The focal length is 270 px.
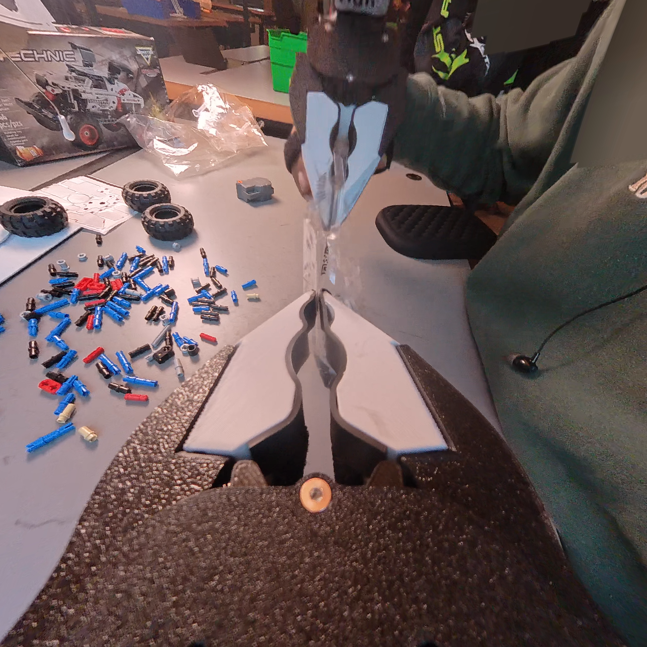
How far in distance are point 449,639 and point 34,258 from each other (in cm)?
41.3

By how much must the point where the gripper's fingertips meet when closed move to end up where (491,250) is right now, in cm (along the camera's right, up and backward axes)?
(17.2, 6.1, -12.6)

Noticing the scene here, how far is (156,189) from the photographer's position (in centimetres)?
35.7

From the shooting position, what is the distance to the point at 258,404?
7.5 cm

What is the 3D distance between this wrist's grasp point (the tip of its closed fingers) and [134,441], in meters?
0.107

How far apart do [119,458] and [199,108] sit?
0.679 m

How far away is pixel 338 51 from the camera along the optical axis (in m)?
0.207

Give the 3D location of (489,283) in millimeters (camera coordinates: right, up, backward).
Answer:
(164, 40, -270)

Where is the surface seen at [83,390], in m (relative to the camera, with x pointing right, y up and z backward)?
(-0.174, -0.049, -0.197)

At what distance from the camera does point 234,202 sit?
16.31 inches

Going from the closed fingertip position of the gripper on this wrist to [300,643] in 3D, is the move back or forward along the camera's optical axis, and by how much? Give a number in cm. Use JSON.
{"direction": "back", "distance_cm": 11.6}

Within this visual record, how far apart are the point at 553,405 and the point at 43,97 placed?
698 millimetres

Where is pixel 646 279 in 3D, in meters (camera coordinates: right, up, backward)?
(0.185, 0.025, -0.155)

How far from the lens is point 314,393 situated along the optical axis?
0.737 feet

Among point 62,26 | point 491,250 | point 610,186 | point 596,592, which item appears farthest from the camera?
point 62,26

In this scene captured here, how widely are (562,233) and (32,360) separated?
0.421m

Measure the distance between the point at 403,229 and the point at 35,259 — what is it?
42.9cm

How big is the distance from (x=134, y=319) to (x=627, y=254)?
370 mm

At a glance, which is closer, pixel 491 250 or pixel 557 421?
pixel 557 421

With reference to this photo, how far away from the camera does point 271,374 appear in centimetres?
8.5

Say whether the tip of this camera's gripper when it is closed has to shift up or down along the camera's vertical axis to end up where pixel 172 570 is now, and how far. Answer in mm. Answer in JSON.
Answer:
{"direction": "down", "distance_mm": 53}

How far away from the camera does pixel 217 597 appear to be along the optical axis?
40 millimetres

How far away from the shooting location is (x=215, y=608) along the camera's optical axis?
39mm

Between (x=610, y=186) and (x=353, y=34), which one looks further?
(x=353, y=34)

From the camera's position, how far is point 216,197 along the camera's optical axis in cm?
41.6

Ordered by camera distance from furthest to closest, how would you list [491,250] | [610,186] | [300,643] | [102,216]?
[102,216] → [491,250] → [610,186] → [300,643]

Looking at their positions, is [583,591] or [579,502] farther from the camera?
[579,502]
